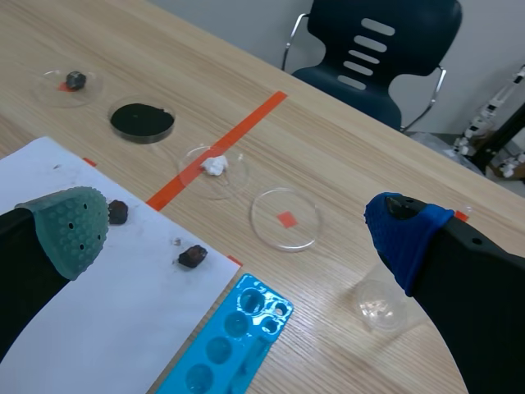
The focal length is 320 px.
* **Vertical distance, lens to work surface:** 32.5 centimetres
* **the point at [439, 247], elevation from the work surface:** 26.3 centimetres
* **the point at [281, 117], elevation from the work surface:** 0.0 centimetres
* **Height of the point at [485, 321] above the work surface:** 26.4 centimetres
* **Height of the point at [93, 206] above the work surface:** 23.6 centimetres
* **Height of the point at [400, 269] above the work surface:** 24.5 centimetres
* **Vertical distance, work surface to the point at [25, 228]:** 24.6 centimetres
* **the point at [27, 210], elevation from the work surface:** 24.5 centimetres
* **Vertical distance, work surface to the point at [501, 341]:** 26.5 centimetres
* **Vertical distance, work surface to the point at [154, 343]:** 0.0 centimetres
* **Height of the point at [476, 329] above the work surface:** 26.1 centimetres
